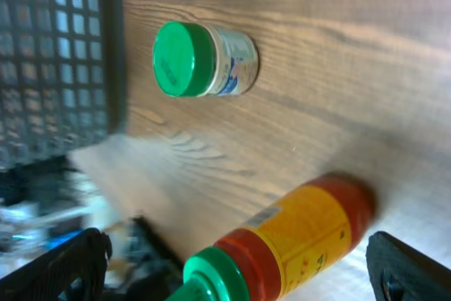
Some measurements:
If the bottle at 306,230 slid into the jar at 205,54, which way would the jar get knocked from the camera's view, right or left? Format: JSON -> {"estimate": "left"}
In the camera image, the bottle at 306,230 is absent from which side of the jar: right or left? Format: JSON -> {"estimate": "left"}
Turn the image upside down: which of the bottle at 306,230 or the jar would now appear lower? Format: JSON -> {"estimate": "the jar"}
